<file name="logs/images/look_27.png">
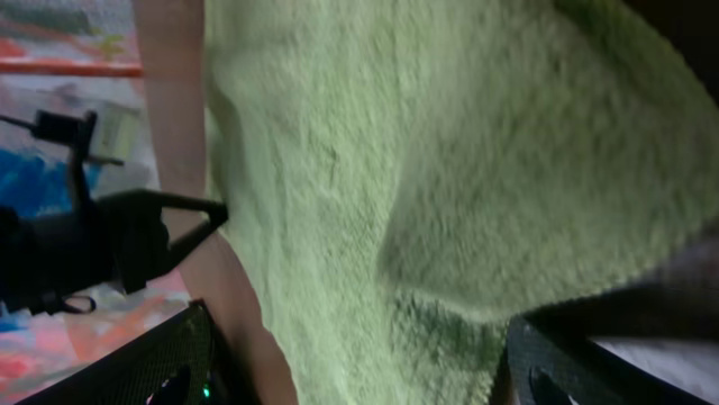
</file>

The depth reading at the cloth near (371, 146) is 13.0 cm.
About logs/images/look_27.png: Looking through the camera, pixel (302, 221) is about 18.3 cm away.
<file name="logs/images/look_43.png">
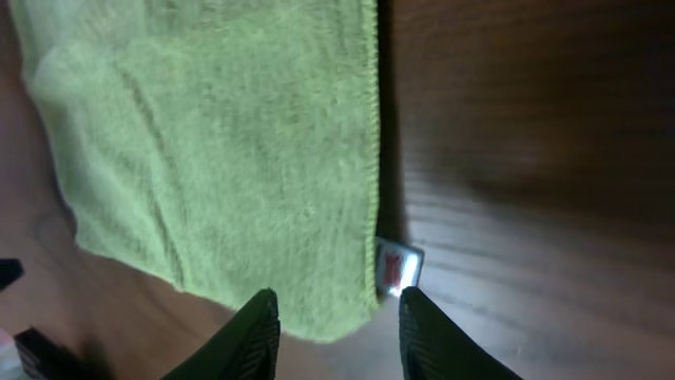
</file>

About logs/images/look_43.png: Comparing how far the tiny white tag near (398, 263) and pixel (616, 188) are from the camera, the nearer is pixel (616, 188).
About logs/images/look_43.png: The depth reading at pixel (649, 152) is 9.1 cm.
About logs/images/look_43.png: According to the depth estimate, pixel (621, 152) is 9.4 cm from the camera.
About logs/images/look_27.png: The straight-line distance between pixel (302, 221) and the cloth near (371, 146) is 6.9 cm.
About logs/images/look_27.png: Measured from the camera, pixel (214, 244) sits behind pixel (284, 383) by 12.8 cm.
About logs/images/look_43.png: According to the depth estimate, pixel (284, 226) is 16.6 cm from the camera.
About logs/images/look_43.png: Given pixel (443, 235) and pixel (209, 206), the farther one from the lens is pixel (209, 206).
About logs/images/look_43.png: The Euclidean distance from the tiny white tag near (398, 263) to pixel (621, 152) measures 8.2 cm.
